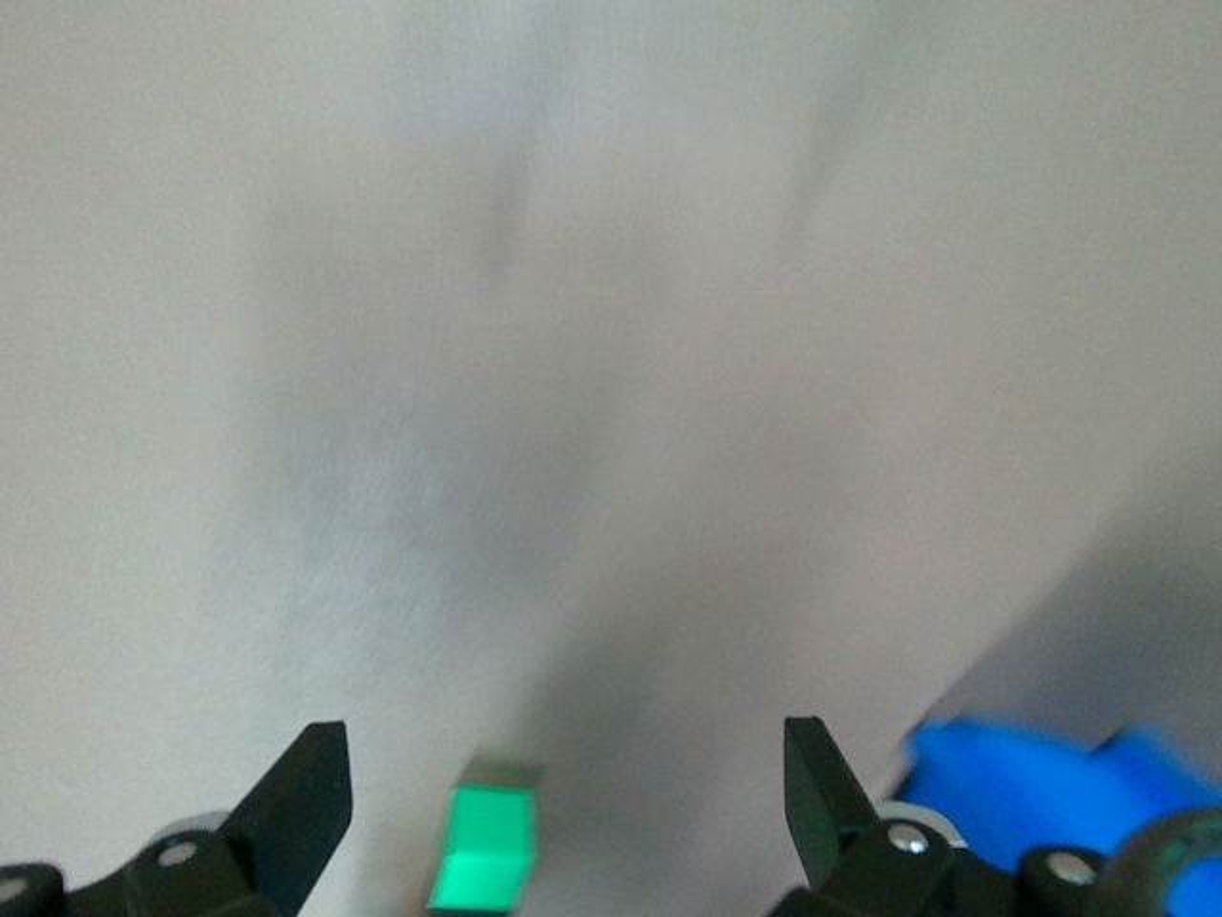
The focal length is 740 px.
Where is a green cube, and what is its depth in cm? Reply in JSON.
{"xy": [489, 831], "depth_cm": 33.7}
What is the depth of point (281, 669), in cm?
31.2
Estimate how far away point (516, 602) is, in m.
0.314
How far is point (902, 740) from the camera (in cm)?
38.5
